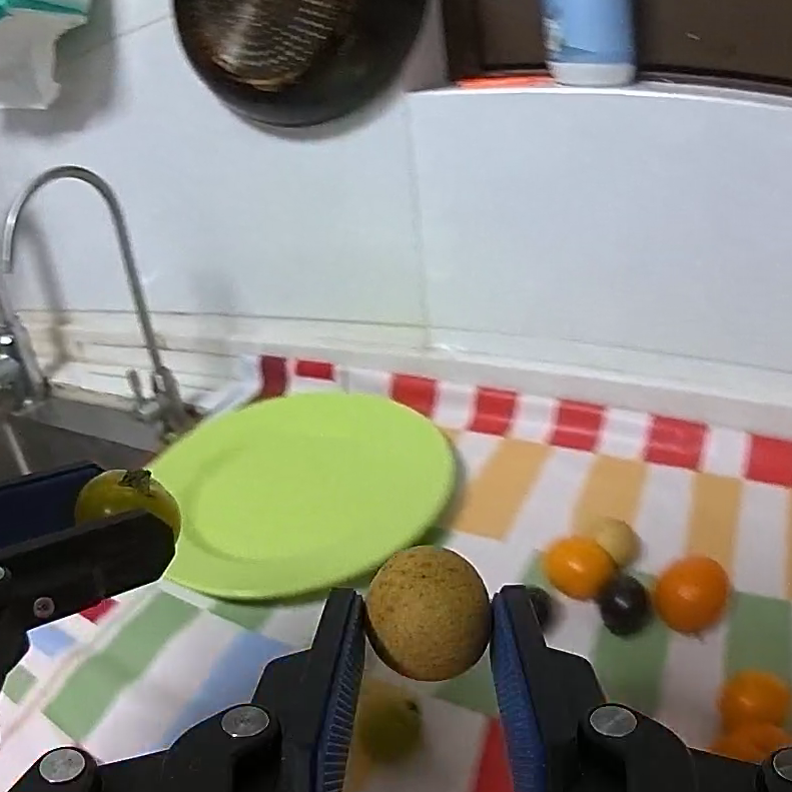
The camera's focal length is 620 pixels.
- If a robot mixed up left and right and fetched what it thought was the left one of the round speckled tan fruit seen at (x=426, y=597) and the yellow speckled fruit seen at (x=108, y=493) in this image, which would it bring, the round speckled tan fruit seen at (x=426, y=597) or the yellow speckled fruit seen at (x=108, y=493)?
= the round speckled tan fruit
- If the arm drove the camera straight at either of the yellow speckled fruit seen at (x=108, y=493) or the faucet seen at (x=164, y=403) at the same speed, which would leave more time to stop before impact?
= the faucet
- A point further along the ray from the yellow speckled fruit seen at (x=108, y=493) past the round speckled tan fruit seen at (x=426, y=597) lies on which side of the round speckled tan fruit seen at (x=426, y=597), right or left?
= right
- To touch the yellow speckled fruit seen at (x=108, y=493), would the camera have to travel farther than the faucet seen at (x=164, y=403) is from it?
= no
